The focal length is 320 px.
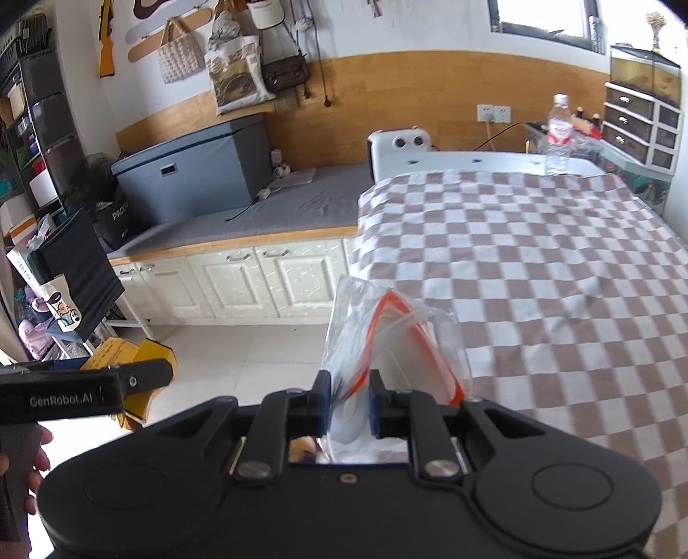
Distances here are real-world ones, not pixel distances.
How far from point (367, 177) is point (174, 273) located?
0.965m

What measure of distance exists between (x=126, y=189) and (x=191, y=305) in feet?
2.265

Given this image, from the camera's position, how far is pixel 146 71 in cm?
113.8

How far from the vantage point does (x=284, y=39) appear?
1.063m

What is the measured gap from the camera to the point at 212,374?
51.17 inches

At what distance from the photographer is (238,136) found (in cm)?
111.1

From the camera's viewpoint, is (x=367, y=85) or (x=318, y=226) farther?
(x=367, y=85)

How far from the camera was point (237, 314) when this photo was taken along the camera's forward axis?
1446 millimetres

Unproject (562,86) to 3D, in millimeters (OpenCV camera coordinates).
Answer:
(1015, -1021, 1026)

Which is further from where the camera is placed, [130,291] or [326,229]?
[130,291]

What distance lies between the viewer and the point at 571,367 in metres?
0.281

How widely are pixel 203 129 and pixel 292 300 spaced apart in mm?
818

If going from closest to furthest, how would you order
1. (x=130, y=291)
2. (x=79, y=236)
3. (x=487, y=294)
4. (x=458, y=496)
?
(x=458, y=496) < (x=487, y=294) < (x=79, y=236) < (x=130, y=291)

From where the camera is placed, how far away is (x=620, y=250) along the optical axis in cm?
40.9

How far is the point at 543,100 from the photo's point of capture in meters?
1.102

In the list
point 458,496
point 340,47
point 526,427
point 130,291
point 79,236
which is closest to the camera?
point 458,496

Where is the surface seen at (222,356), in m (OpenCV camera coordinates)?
(-0.589, 0.263, 1.371)

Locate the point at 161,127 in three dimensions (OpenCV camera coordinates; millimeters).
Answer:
(-1062, -957, 1375)

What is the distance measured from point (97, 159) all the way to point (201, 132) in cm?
75.8

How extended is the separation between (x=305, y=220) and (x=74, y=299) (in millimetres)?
1021

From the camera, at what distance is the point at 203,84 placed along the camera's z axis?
3.989ft

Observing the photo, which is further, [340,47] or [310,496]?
[340,47]

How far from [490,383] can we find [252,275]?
44.74 inches
